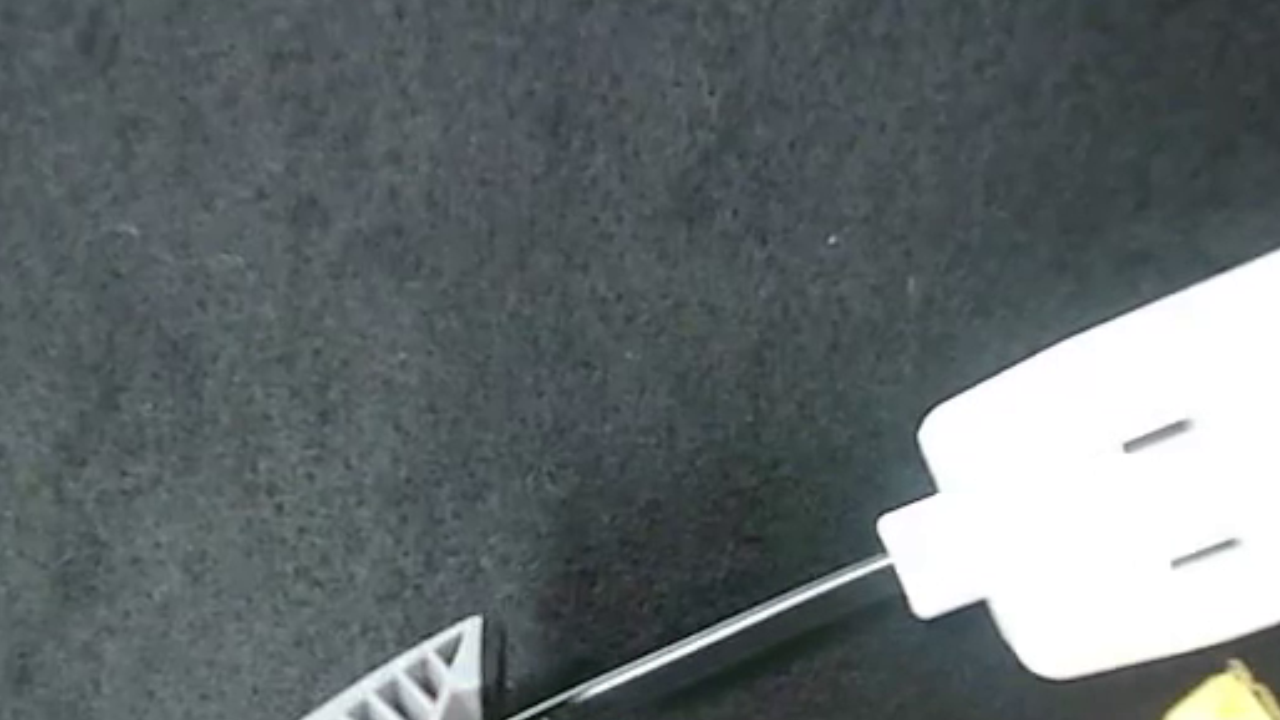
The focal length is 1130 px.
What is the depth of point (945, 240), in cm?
12.0
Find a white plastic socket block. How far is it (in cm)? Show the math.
Location: (1156, 487)
Edge pixels: (1105, 325), (1234, 635)
Apparent size = √((1234 − 1105)² + (635 − 325)²) = 336 px
True size ≈ 3.1 cm
Distance = focal length × true size ÷ apparent size = 1130 × 3.1 ÷ 336 = 10.4 cm
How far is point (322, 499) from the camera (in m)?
0.134
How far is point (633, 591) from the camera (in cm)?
13.1
